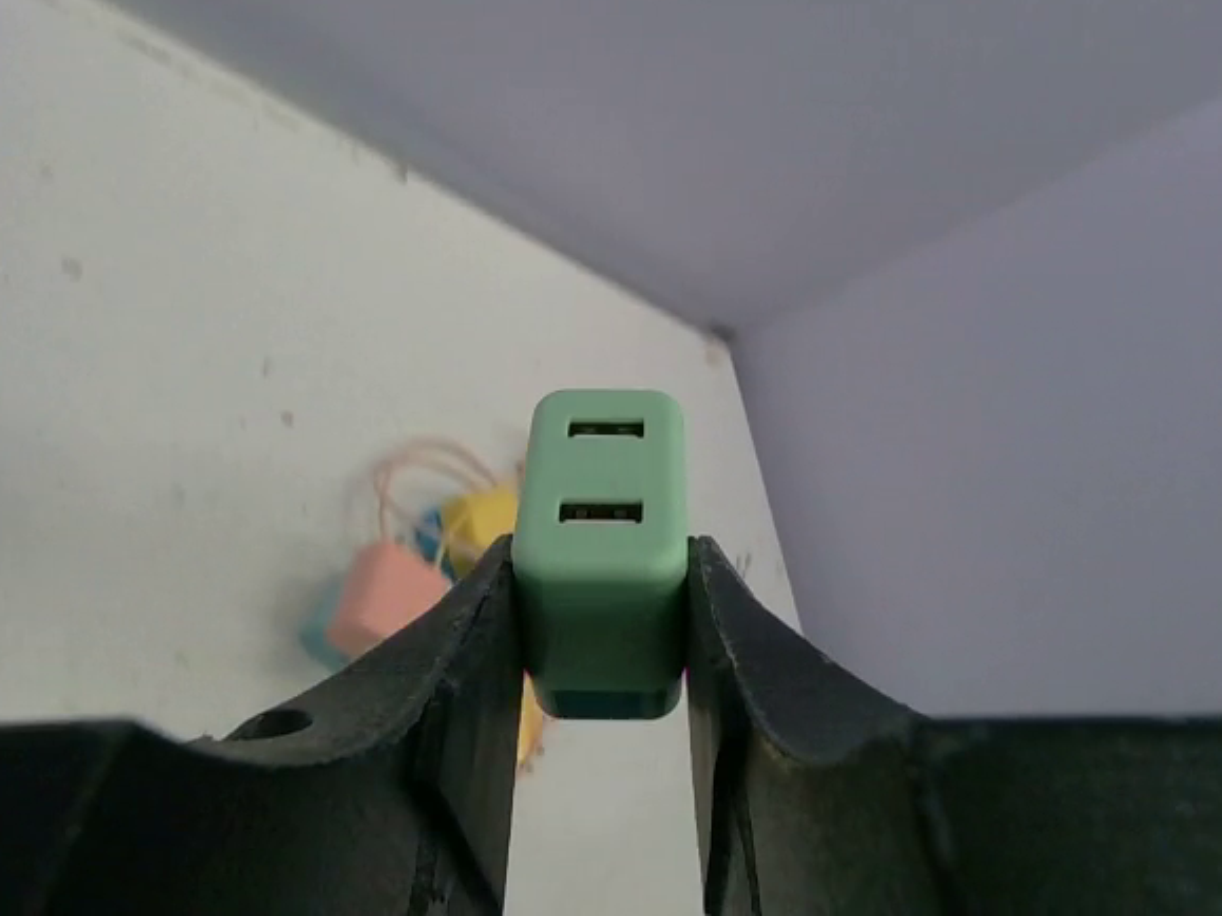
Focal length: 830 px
Sliding the pink socket cube located at [393, 587] toward the green plug? Push it left or right, as the camera sees it?
right
Would choosing the pink socket cube located at [393, 587] be an error if the request was for whichever of the pink socket cube located at [393, 587] and the green plug is further left in the image?
no
Moving straight from the camera at a steady speed, which of the green plug or the pink socket cube located at [393, 587] would be reached sooner?
the green plug
